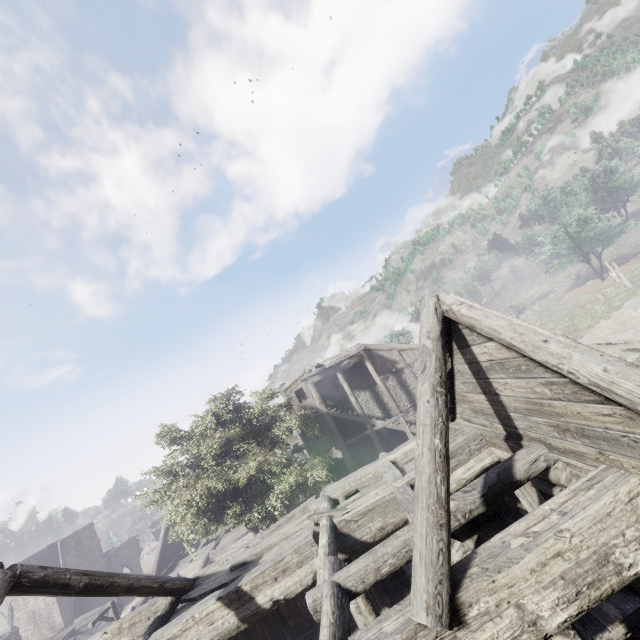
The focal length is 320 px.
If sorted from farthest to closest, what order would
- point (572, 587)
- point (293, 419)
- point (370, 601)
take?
point (293, 419)
point (370, 601)
point (572, 587)

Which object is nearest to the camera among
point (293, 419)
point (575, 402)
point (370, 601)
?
point (575, 402)

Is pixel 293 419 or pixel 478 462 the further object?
pixel 293 419

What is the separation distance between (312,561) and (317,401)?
1617cm

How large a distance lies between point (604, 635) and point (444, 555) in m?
4.39

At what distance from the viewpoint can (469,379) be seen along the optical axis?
7020 mm

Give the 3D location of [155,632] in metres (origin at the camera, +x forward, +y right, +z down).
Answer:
(7.39, -3.80, 7.21)

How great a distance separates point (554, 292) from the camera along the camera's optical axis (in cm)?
5600

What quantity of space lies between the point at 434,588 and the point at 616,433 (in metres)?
2.79

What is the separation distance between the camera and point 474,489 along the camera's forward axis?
217 inches

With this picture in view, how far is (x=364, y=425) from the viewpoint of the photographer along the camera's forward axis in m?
24.9

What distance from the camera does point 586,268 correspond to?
57000mm

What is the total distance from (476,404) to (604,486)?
3448 mm

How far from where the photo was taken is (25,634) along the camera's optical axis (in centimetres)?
3384

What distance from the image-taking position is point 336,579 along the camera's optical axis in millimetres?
5297

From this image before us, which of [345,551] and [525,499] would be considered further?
[525,499]

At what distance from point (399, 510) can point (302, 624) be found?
5.43 m

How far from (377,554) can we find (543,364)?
4.01 m

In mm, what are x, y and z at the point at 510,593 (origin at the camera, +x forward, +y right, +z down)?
(3646, 2171, 3117)

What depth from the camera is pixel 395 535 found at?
17.8 ft

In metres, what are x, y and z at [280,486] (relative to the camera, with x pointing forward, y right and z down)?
(15.12, -1.87, 7.87)

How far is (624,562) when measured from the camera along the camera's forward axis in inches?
141

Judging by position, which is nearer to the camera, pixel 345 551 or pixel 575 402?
pixel 575 402
